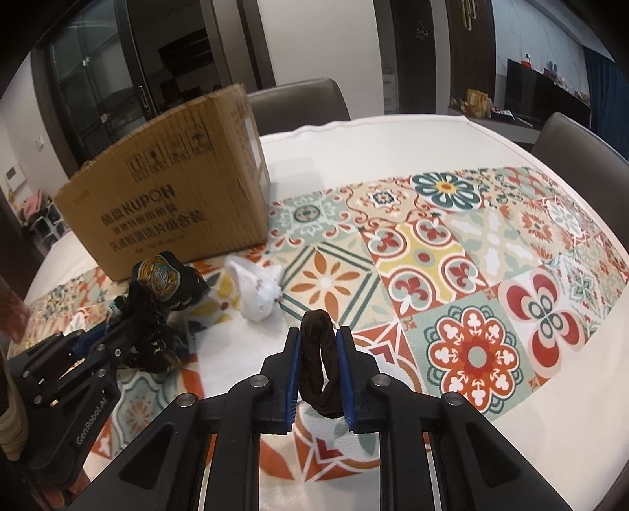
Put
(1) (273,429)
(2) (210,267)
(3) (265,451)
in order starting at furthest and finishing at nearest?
(2) (210,267) > (3) (265,451) > (1) (273,429)

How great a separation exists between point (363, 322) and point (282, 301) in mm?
68

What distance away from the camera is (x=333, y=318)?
17.9 centimetres

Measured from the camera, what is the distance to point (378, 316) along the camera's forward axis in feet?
0.57

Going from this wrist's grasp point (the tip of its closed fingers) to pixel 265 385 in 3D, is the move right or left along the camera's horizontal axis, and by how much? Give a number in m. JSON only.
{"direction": "left", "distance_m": 0.019}

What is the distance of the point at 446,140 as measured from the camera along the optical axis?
376 mm

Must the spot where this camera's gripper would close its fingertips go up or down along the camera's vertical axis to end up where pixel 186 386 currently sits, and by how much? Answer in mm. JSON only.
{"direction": "down", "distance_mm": 54}

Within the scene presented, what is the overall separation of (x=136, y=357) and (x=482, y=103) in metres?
2.67

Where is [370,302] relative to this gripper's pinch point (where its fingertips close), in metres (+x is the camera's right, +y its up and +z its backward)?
(0.039, 0.012, -0.053)

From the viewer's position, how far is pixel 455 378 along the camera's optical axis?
0.437 feet

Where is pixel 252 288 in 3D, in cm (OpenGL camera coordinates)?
(-4.2, -1.1, -15.2)

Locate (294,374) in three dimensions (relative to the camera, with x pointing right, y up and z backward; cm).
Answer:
(-0.9, -3.8, -8.3)

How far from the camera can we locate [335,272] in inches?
8.13

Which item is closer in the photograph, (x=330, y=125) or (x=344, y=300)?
(x=344, y=300)

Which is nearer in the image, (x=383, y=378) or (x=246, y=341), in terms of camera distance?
(x=383, y=378)

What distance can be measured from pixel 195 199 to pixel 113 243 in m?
0.13

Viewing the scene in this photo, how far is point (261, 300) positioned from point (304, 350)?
0.05 metres

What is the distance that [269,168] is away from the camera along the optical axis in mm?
362

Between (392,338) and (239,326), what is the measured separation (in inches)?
4.60

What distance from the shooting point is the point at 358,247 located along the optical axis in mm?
222

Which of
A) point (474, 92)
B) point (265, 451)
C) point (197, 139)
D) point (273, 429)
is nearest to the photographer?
point (273, 429)

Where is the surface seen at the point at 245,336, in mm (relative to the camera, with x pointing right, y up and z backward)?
(-56, -50, -174)

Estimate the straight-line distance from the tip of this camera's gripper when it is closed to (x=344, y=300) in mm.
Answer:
63

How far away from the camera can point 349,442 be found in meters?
0.12

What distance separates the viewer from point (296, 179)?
324 mm

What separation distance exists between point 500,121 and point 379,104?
156.7 centimetres

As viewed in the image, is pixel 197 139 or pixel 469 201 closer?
pixel 197 139
